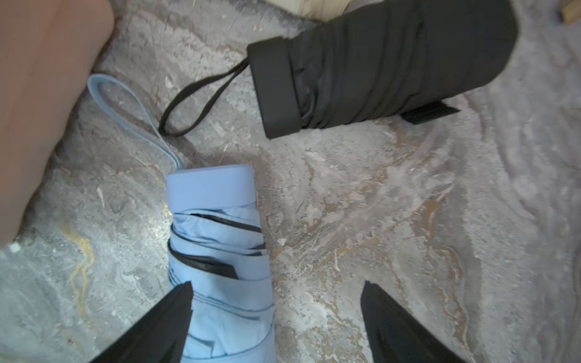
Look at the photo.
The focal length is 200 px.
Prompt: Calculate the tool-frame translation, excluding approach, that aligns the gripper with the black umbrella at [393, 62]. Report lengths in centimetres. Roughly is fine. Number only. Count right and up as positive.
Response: [7, 9]

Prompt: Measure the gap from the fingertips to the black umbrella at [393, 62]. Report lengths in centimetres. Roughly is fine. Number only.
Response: 13

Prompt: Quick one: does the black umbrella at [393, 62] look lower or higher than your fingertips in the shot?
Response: higher

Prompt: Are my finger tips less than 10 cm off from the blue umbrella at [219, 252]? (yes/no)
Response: yes

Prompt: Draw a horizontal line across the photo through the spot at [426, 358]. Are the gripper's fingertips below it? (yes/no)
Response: no

